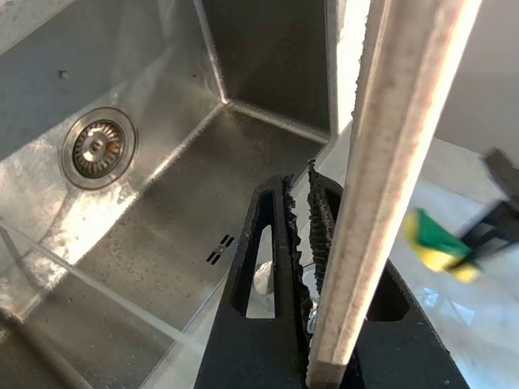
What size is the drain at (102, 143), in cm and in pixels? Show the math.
True span ≈ 11.4 cm
Opposite edges: (68, 178), (128, 118)
Span in the image = √((128 - 68)² + (178 - 118)²) = 85 px
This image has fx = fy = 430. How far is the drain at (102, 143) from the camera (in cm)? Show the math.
Depth = focal length × true span / span in the image = 430 × 11.4 / 85 = 57.7 cm
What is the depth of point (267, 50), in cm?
60.4
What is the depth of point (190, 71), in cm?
64.8
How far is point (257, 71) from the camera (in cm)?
65.0
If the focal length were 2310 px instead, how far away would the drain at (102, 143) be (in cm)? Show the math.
Depth = focal length × true span / span in the image = 2310 × 11.4 / 85 = 309.8 cm
